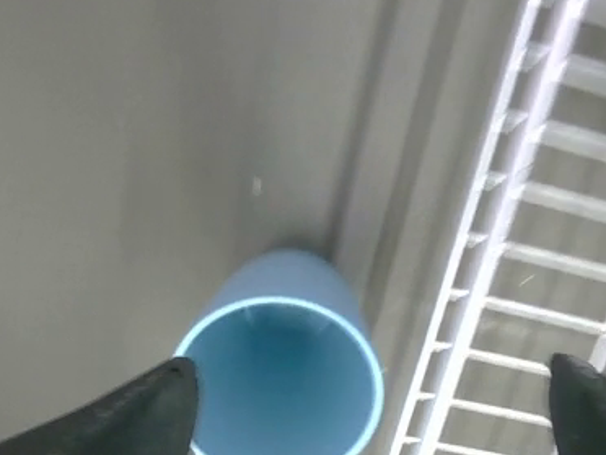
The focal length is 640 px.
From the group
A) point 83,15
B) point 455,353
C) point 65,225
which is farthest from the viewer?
point 65,225

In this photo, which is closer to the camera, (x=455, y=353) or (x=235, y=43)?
(x=455, y=353)

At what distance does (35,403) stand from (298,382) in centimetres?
15.5

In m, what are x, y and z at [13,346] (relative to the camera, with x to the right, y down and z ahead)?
(-0.151, 0.063, 0.343)

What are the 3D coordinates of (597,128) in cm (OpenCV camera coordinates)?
(14.4, -4.9, 30.4)

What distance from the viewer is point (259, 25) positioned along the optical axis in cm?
30.0

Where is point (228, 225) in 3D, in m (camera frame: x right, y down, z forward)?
(-0.036, 0.000, 0.323)

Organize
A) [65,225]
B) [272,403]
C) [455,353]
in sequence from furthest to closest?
[65,225], [272,403], [455,353]

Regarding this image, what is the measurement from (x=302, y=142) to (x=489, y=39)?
10.0cm

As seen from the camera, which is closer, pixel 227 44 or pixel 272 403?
pixel 272 403

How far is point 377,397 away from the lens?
0.230m

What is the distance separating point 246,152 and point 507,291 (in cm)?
15.1

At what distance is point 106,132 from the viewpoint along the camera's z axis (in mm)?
314

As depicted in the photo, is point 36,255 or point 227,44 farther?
point 36,255

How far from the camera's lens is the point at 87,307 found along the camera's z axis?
13.24 inches

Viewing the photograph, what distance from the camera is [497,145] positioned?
1.005ft

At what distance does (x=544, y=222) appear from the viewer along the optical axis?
1.037 ft

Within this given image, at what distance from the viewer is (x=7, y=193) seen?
1.060 feet

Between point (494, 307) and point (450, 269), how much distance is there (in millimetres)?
46

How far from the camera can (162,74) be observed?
30.6cm

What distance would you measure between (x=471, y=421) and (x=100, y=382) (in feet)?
0.673

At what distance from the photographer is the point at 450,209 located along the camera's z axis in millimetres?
317

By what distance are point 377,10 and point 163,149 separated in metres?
0.118
